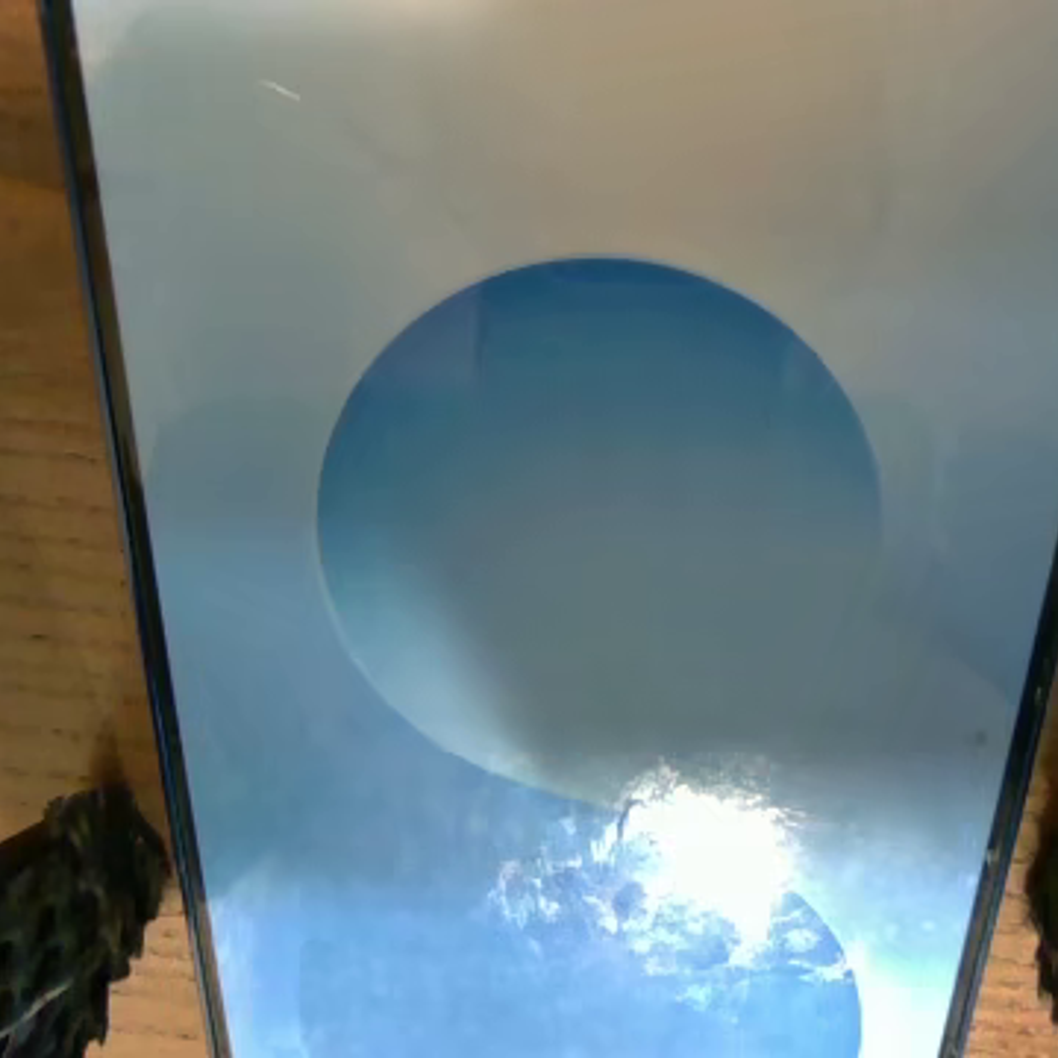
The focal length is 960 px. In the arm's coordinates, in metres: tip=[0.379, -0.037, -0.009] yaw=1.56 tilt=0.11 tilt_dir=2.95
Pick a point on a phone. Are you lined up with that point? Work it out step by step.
Phone: at (612, 295)
Spot straight below the gripper: (580, 867)
Error right in the picture ≈ 0.001 m
Error up in the picture ≈ 0.057 m
Picture right, in the arm's axes = (cos(yaw), sin(yaw)) = (cos(1.56), sin(1.56)) = (0.011, 1.000)
Picture up, in the arm's axes = (-sin(yaw), cos(yaw)) = (-1.000, 0.011)
Move = error right · picture right + error up · picture up = 0.001 · (0.011, 1.000) + 0.057 · (-1.000, 0.011) = (-0.057, 0.002) m
New position = tip + move = (0.379, -0.037) + (-0.057, 0.002) = (0.322, -0.035) m
Length of the move = √((-0.057)² + 0.002²) = 0.057 m
Lined up (within 0.02 m)? 0.057 ≥ 0.02, so no
